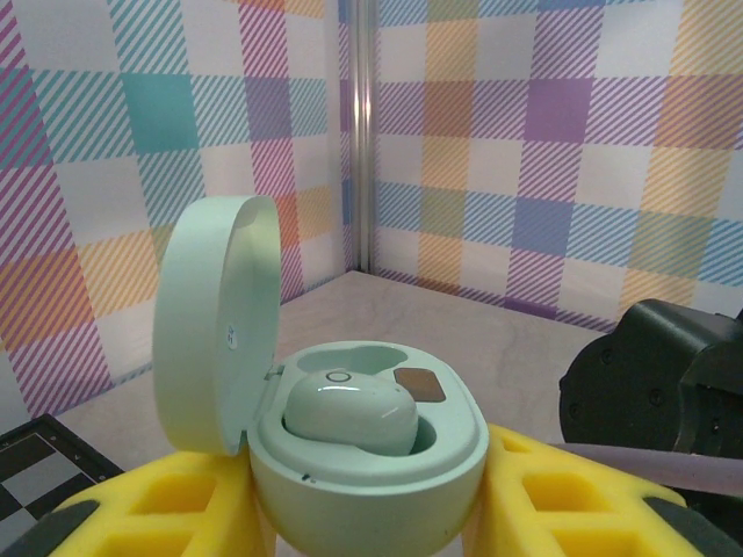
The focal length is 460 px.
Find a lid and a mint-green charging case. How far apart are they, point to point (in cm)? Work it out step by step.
Lid: at (215, 331), depth ≈ 5.4 cm
Mint-green charging case: at (339, 499), depth ≈ 5.8 cm
Difference in the image plane ≈ 2.6 cm
Depth difference = 5.8 - 5.4 = 0.4 cm
Total distance = √(difference in the image plane² + depth difference²) = √(2.6² + 0.4²) = 2.6 cm
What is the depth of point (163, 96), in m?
0.539
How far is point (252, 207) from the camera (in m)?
0.075
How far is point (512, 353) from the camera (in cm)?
59.8
